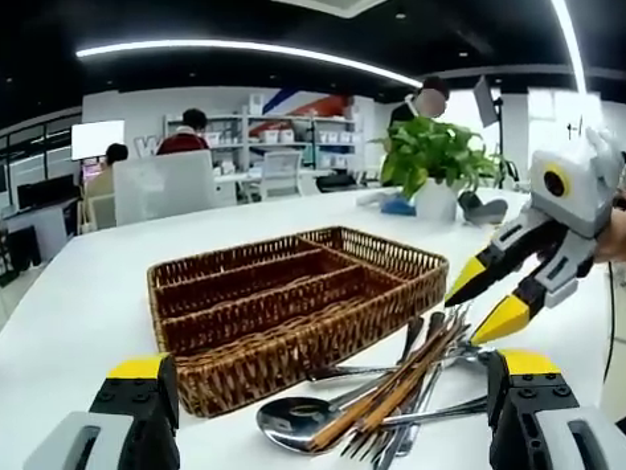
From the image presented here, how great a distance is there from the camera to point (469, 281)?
0.192 meters

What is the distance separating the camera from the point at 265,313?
28.5 cm

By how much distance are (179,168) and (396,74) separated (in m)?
4.027

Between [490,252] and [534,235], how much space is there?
48mm

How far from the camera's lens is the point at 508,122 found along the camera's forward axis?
3.558m

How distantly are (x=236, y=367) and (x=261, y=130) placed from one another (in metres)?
4.155

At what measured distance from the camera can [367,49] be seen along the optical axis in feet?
10.395

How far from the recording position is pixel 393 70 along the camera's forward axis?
3.836 meters

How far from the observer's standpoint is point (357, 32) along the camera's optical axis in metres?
2.708

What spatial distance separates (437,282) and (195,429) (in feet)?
0.987

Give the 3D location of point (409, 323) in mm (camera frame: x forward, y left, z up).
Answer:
(292, -108, -100)

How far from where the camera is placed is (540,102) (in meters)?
2.997

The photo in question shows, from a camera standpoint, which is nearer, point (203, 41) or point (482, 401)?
point (482, 401)

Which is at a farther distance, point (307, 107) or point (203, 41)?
point (307, 107)

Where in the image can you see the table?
(72, 323)

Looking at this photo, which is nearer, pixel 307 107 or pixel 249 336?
pixel 249 336

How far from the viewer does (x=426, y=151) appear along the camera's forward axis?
0.668m

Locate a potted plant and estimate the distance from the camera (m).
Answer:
[436,158], 0.662 m

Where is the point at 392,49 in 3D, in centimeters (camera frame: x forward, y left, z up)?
(312.4, -106.4, 254.3)

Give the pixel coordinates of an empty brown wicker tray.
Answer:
(220, 273)
